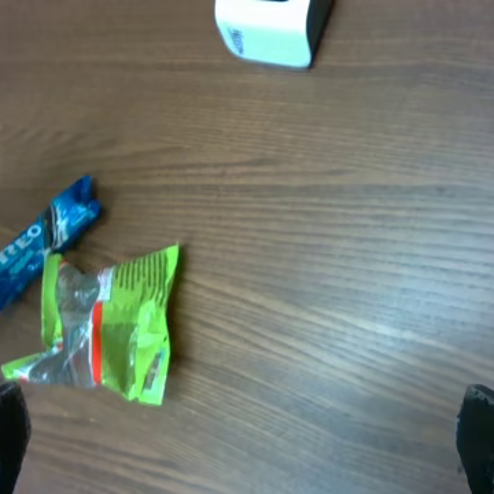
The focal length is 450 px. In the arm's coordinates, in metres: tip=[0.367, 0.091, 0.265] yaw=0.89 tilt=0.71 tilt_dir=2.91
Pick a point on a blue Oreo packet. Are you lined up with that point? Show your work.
Blue Oreo packet: at (2, 280)
Going straight down, the gripper lands at: (367, 356)
Error right in the picture ≈ -0.360 m
Error up in the picture ≈ 0.070 m
Picture right, in the arm's axes = (cos(yaw), sin(yaw)) = (cos(0.89), sin(0.89)) = (0.629, 0.777)
Picture up, in the arm's axes = (-sin(yaw), cos(yaw)) = (-0.777, 0.629)
Move = error right * picture right + error up * picture up = -0.360 * (0.629, 0.777) + 0.070 * (-0.777, 0.629) = (-0.281, -0.236) m
Goal = tip + move = (0.367, 0.091) + (-0.281, -0.236) = (0.086, -0.145) m
Length of the move = sqrt((-0.281)^2 + (-0.236)^2) = 0.367 m
Lined up (within 0.02 m)? 0.367 >= 0.02, so no
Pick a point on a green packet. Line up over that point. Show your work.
Green packet: at (104, 321)
Going straight down, the gripper lands at: (367, 356)
Error right in the picture ≈ -0.206 m
Error up in the picture ≈ 0.027 m
Picture right, in the arm's axes = (cos(yaw), sin(yaw)) = (cos(0.89), sin(0.89)) = (0.629, 0.777)
Picture up, in the arm's axes = (-sin(yaw), cos(yaw)) = (-0.777, 0.629)
Move = error right * picture right + error up * picture up = -0.206 * (0.629, 0.777) + 0.027 * (-0.777, 0.629) = (-0.151, -0.143) m
Goal = tip + move = (0.367, 0.091) + (-0.151, -0.143) = (0.216, -0.052) m
Length of the move = sqrt((-0.151)^2 + (-0.143)^2) = 0.208 m
Lined up already (within 0.02 m)? 0.208 >= 0.02, so no
